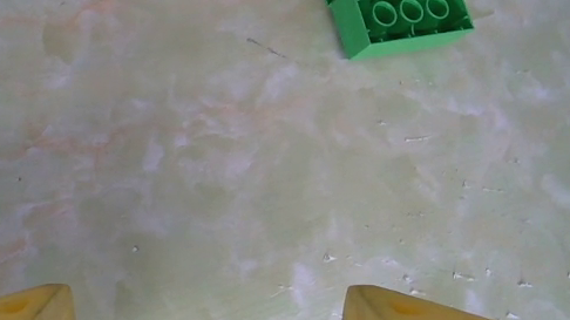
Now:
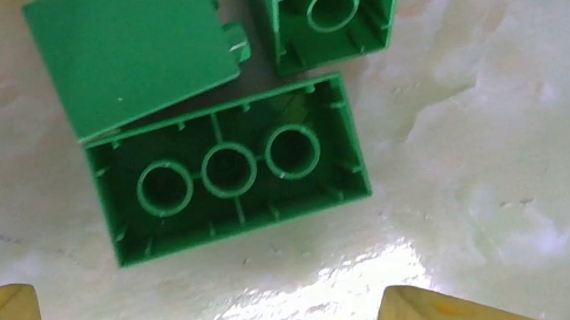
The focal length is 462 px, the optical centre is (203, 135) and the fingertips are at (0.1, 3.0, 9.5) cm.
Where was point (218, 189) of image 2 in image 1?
[407, 18]
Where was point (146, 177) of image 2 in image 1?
[375, 8]
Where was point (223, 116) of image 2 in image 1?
out of view
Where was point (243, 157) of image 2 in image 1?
[417, 6]
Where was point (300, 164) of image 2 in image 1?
[441, 13]
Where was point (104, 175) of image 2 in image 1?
[359, 1]
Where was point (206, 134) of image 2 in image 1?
out of view
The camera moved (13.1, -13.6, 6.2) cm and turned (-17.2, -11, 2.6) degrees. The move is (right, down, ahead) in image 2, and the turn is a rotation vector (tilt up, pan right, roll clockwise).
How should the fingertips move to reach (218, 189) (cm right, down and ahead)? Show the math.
Same point in image 1: (407, 18)
Lens distortion: small
Corrected for the turn = (407, 18) rotated by (17.2, 11, -2.6) degrees = (557, -190)
Disparity in y = -190 - 189 = -379 px
Pixels from centre = -190 - 135 = -325 px
Depth = (focal length * move down - pixels from centre * move ahead) / disparity = (462 * (-13.6) - (-325) * 6.2) / (-379) = (-6283.2 - (-2015)) / (-379) = -4268.2 / (-379) = 11.3 cm
Right of the camera = (x - centre x) * depth / focal length = (218 - 203) * 11.3 / 462 = 0.4 cm
Down from the camera = (y - centre y) * depth / focal length = (189 - 135) * 11.3 / 462 = 1.3 cm
Offset = (right, down, depth) - fingertips = (0.4, 1.3, 11.3) - (0.1, 3.0, 9.5) = (0.3, -1.7, 1.8) cm
Would closing now pinch that exact spot? no
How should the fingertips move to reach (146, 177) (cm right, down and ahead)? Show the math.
Same point in image 1: (375, 8)
Lens distortion: small
Corrected for the turn = (375, 8) rotated by (17.2, 11, -2.6) degrees = (513, -198)
Disparity in y = -198 - 177 = -375 px
Pixels from centre = -198 - 135 = -333 px
Depth = (focal length * move down - pixels from centre * move ahead) / disparity = (462 * (-13.6) - (-333) * 6.2) / (-375) = (-6283.2 - (-2064.6)) / (-375) = -4218.6 / (-375) = 11.2 cm
Right of the camera = (x - centre x) * depth / focal length = (146 - 203) * 11.2 / 462 = -1.4 cm
Down from the camera = (y - centre y) * depth / focal length = (177 - 135) * 11.2 / 462 = 1.0 cm
Offset = (right, down, depth) - fingertips = (-1.4, 1.0, 11.2) - (0.1, 3.0, 9.5) = (-1.5, -2.0, 1.7) cm
Would closing now pinch that exact spot? no
